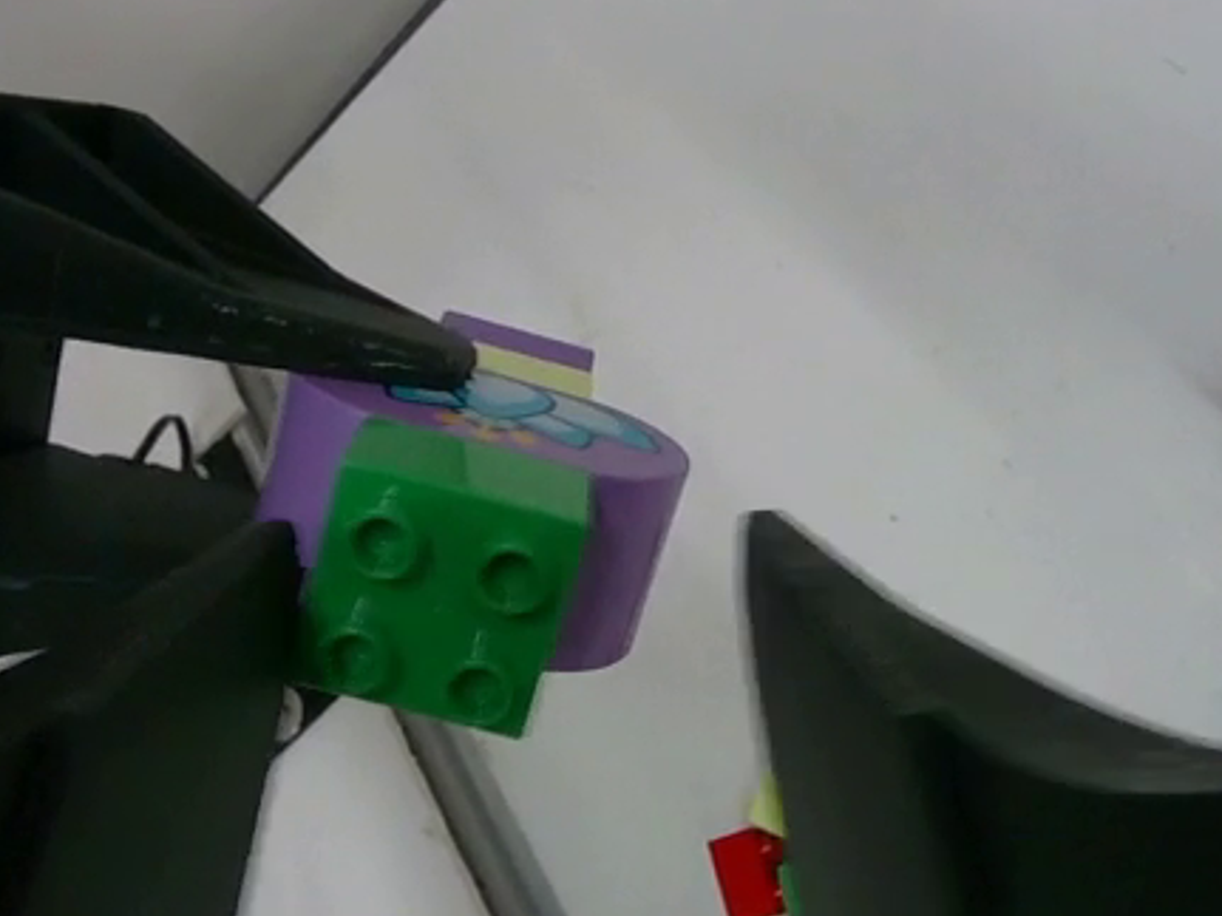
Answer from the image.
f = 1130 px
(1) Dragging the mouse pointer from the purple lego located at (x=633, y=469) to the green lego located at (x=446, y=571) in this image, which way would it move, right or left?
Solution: Left.
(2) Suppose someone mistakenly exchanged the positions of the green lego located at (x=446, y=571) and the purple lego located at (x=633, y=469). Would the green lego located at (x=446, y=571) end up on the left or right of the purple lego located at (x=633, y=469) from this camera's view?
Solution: Right.
